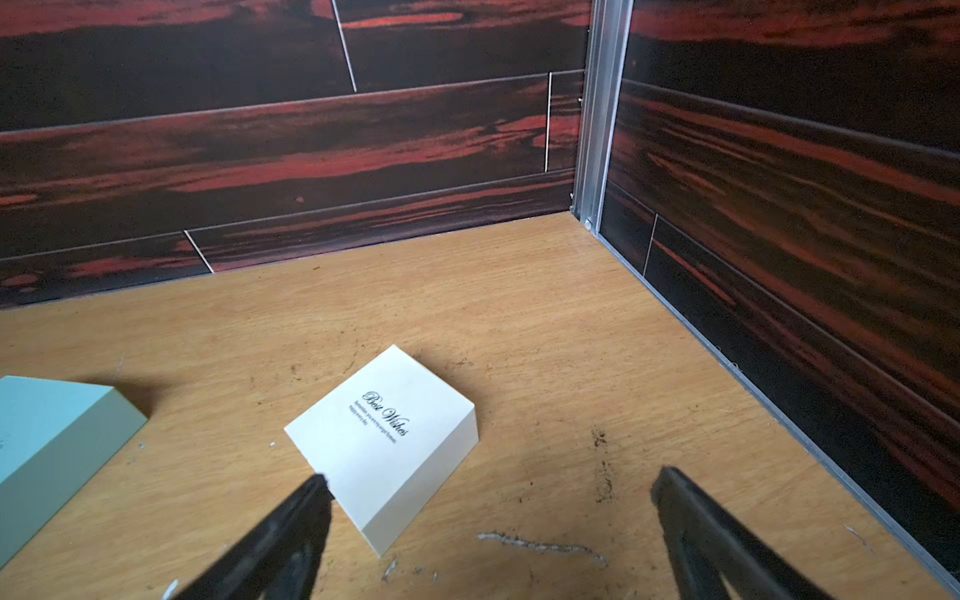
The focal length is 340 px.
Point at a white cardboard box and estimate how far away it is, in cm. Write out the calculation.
Position in the image: (388, 434)
Endpoints: (347, 379), (434, 491)
Apparent size = √((434 − 347)² + (491 − 379)²) = 142 px
Actual size ≈ 8.5 cm
Distance from the camera = focal length × actual size ÷ apparent size = 340 × 8.5 ÷ 142 = 20.4 cm
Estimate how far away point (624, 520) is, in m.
0.183
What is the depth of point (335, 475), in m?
0.174
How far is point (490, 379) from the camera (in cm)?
26.0
